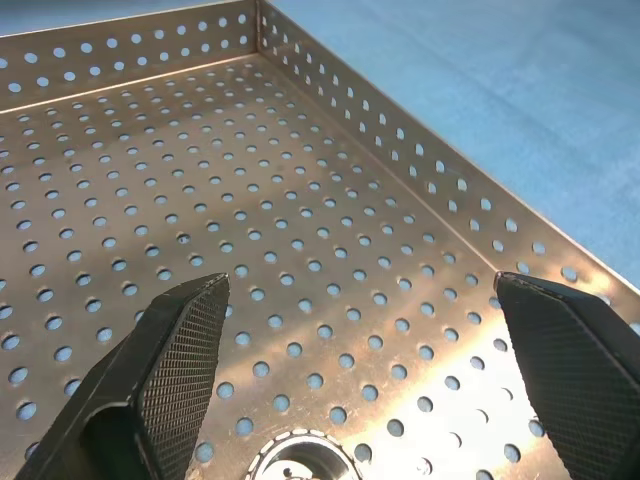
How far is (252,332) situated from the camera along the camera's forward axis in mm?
180

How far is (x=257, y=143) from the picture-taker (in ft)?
0.828

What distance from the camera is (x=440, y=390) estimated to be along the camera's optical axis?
17.2cm

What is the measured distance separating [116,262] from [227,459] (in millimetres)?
105

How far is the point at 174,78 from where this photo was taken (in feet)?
0.923

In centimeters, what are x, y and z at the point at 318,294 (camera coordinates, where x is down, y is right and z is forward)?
(2.8, 0.2, 19.6)

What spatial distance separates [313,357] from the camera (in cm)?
17.6

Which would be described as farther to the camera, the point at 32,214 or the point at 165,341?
the point at 32,214

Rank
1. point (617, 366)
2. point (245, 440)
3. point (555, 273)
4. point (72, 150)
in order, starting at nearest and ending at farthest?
point (617, 366) < point (245, 440) < point (555, 273) < point (72, 150)

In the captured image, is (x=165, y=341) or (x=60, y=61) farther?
(x=60, y=61)

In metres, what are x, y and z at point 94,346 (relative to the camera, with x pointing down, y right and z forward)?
(0.046, -0.093, 0.166)

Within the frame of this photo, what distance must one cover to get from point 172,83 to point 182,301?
0.247 meters

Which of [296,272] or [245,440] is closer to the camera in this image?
[245,440]

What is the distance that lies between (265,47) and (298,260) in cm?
18.6

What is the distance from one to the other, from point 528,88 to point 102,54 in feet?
1.082

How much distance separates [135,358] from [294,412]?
11.2 cm

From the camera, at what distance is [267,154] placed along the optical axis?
0.248 metres

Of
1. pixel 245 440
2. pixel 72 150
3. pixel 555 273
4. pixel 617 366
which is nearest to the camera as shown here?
pixel 617 366

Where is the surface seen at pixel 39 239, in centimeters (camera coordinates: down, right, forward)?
(0.1, -13.6, 19.4)

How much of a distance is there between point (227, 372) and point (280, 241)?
73 millimetres

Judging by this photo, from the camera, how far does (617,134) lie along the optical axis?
305 mm

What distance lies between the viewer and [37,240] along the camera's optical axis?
19.3 cm

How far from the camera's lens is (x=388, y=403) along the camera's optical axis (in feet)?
0.547
